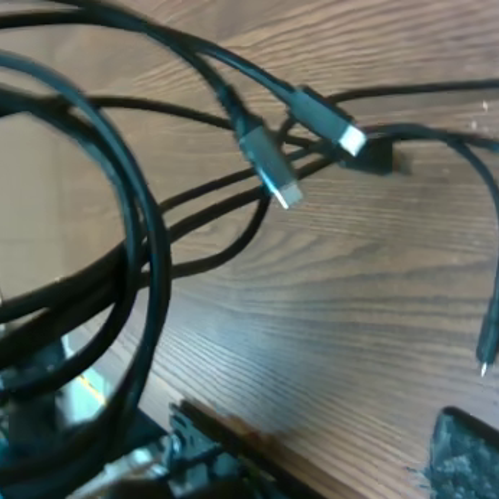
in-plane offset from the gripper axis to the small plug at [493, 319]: Right 15.0 cm, then down 6.2 cm.
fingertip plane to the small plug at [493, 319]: 14.2 cm.
